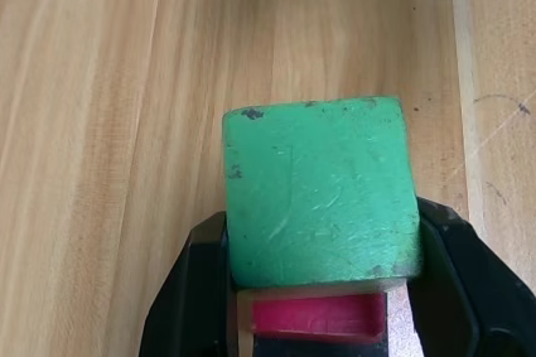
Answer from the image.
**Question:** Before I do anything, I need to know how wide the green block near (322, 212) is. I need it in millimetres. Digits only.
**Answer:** 41

